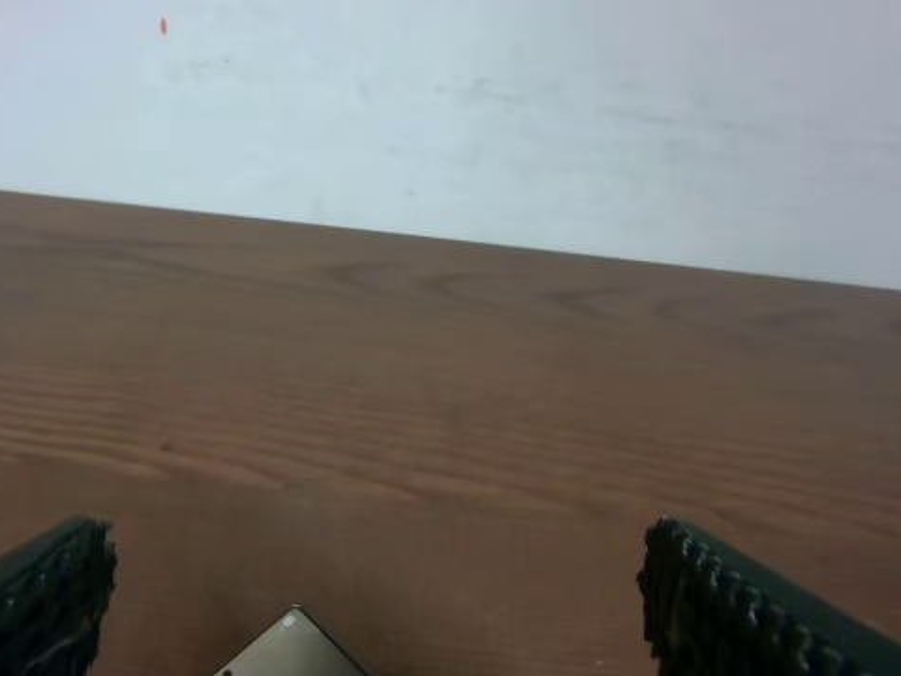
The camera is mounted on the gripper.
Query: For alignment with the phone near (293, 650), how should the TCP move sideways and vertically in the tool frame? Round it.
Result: 3 centimetres to the left / 14 centimetres down
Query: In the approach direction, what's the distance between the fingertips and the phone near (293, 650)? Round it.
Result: 9 centimetres
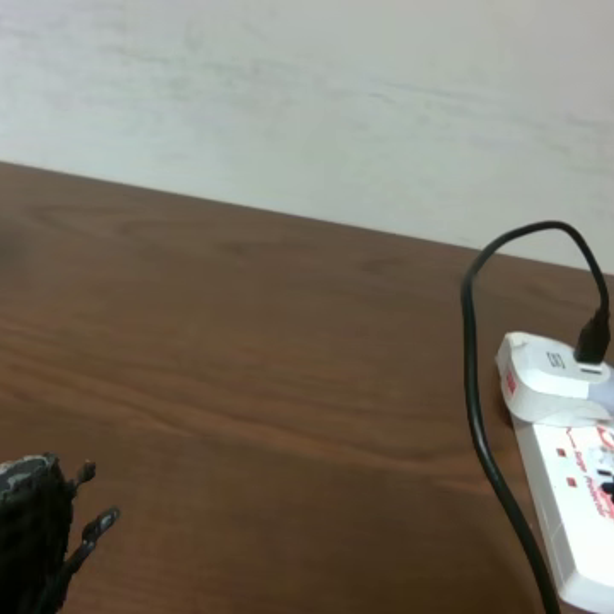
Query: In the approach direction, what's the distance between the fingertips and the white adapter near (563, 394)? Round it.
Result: 22 centimetres
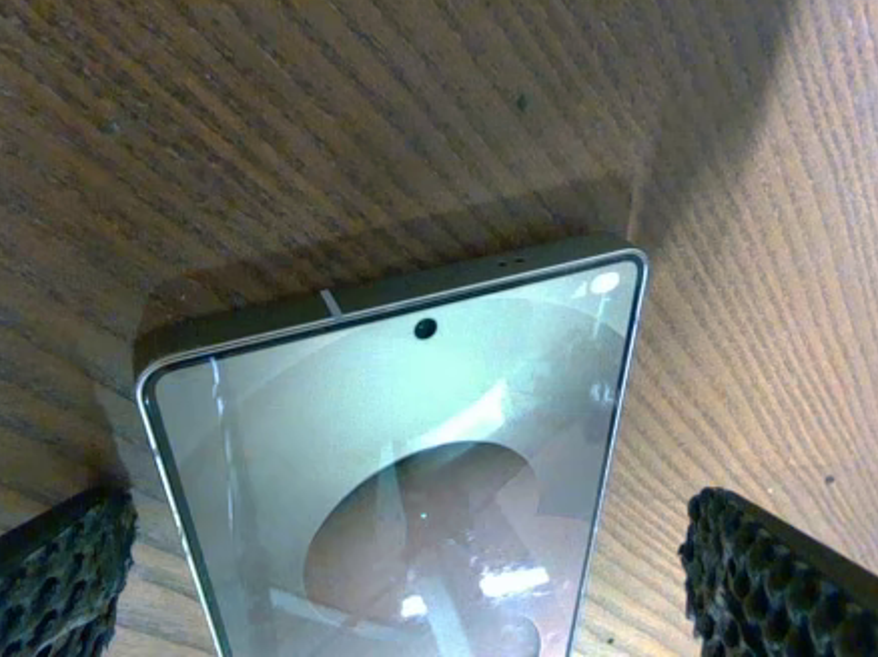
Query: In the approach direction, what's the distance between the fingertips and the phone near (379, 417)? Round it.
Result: 1 centimetre
